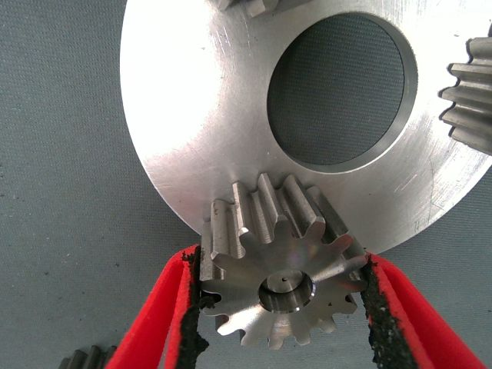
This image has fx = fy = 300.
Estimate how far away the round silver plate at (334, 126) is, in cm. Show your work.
True size ~ 10.6 cm
Edge pixels: (127, 126), (449, 126)
Apparent size = 449 - 127 = 322 px
Distance from the camera = focal length * true size / apparent size = 300 * 10.6 / 322 = 9.9 cm
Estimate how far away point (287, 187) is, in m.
0.097
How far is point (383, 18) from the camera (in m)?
0.088
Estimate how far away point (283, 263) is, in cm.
8.0
